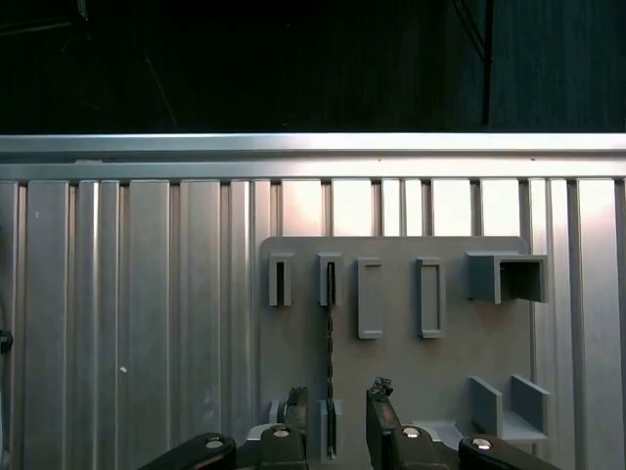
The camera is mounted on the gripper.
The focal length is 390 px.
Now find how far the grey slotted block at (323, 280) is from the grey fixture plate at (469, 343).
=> about 126 mm
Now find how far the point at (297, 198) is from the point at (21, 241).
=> about 217 mm
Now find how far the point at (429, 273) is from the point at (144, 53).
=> about 1170 mm
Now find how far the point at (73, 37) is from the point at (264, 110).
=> about 602 mm
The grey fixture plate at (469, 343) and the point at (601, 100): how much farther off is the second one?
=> about 870 mm
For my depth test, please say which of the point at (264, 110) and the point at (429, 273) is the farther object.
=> the point at (264, 110)
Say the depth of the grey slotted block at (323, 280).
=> about 279 mm
